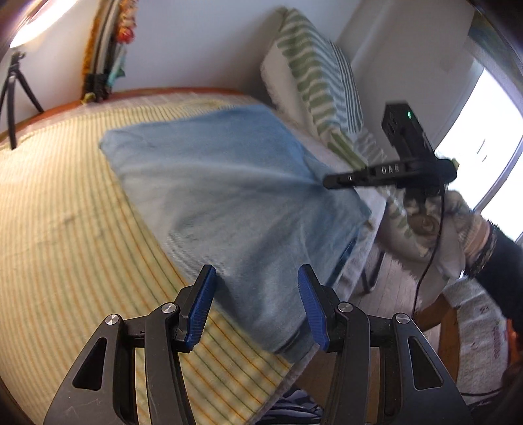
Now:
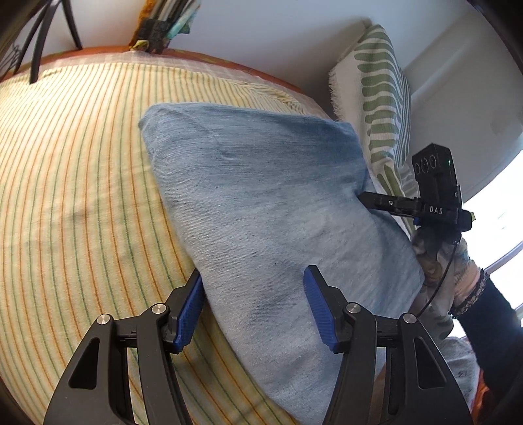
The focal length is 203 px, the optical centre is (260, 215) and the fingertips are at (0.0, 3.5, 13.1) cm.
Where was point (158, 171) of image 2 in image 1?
[123, 182]
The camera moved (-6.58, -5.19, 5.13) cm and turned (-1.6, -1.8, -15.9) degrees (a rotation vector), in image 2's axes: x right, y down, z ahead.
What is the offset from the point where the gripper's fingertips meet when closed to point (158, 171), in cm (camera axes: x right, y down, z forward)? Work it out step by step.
In image 1: (123, 182)
Lens distortion: too large to triangulate
Estimated depth: about 11.6 cm
Right of the camera: about -6.5 cm
Down from the camera: about -2.8 cm
From the fingertips = (right, down, depth) - fingertips = (-6.5, -2.8, 11.6) - (0.0, 3.5, 13.1) = (-6.5, -6.3, -1.5) cm
Between the fingers? no
